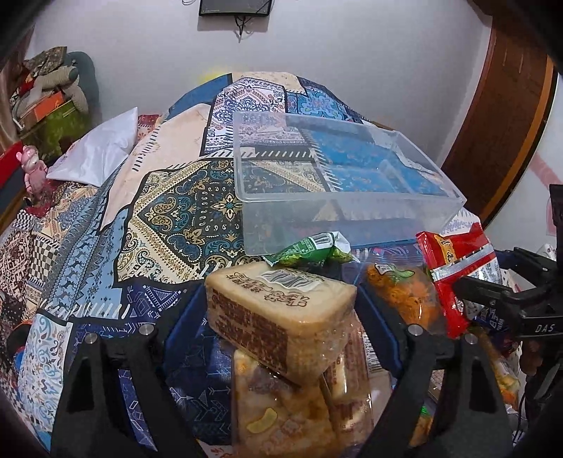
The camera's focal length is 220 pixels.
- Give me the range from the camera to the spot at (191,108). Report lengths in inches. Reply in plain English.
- Roughly 14.7 inches.
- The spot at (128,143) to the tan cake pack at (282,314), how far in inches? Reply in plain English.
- Looks like 32.1 inches.
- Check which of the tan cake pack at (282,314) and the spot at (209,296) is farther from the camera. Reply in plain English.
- My answer is the spot at (209,296).
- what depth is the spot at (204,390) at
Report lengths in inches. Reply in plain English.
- About 4.1 inches from the camera.
